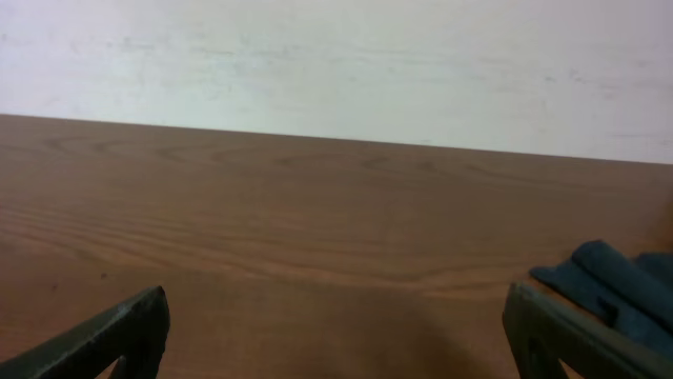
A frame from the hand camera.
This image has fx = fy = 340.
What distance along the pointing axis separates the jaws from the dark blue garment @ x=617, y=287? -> About 167 mm
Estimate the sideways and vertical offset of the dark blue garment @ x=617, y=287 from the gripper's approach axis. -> 252 mm right; 135 mm down
